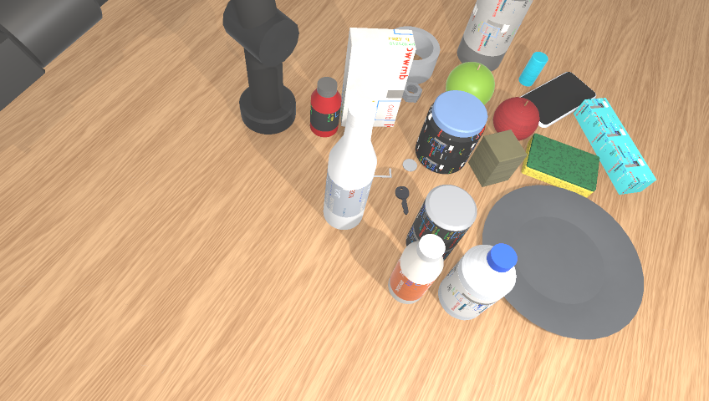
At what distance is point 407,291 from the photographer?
1.828 ft

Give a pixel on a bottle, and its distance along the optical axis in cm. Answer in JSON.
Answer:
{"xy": [417, 269], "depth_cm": 50.9}

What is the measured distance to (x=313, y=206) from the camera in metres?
0.66

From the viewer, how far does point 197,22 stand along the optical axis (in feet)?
2.71

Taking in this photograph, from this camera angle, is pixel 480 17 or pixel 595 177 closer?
pixel 595 177

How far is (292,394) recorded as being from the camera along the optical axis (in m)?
0.53

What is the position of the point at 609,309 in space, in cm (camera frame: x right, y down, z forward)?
(35.8, 15.4, 61.7)

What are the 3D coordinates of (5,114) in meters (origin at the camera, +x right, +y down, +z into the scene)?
(-0.541, -0.134, 0.679)

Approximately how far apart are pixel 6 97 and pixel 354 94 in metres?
0.43

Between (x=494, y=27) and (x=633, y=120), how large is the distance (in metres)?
0.33

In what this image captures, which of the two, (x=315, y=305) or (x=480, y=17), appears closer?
(x=315, y=305)

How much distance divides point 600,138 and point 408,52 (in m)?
0.39

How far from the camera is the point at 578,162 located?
2.376 feet

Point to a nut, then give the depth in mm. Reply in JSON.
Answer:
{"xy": [414, 89], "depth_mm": 791}

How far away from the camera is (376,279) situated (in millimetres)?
612

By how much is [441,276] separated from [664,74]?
2.256 ft

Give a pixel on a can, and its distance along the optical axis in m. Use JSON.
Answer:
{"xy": [444, 216], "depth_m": 0.532}

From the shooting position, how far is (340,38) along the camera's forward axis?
2.783ft

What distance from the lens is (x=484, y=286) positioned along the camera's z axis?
1.654ft

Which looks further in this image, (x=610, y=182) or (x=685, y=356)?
(x=610, y=182)
